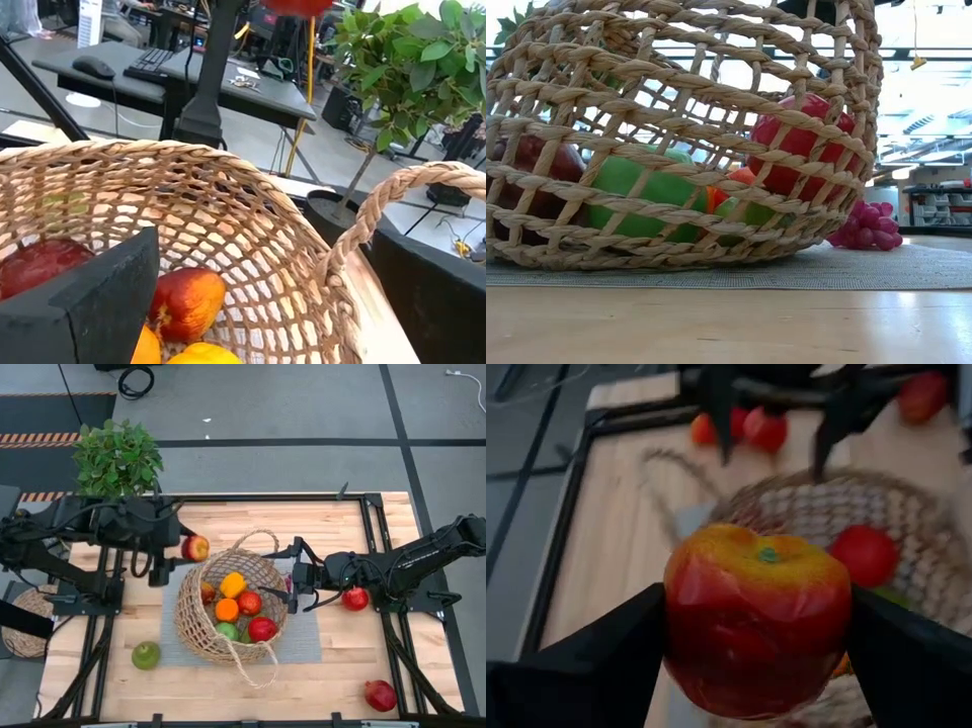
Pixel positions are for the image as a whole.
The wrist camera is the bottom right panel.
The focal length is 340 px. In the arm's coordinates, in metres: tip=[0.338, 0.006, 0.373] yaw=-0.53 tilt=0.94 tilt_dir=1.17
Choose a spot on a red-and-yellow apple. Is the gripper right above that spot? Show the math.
Red-and-yellow apple: pixel (755, 617)
Where the gripper would land: (758, 602)
Gap right in the picture ≈ 0.001 m
Gap up in the picture ≈ -0.014 m
Picture right, in the arm's axes = (cos(yaw), sin(yaw)) = (cos(-0.53), sin(-0.53)) = (0.863, -0.506)
Picture up, in the arm's axes = (-sin(yaw), cos(yaw)) = (0.506, 0.863)
Move = gap right * picture right + gap up * picture up = 0.001 * (0.863, -0.506) + (-0.014) * (0.506, 0.863) = (-0.006, -0.013) m
Target = tip + move = (0.338, 0.006) + (-0.006, -0.013) = (0.332, -0.007) m
Length of the move = sqrt((-0.006)^2 + (-0.013)^2) = 0.014 m
Lined up (within 0.02 m)? 0.014 < 0.02, so yes
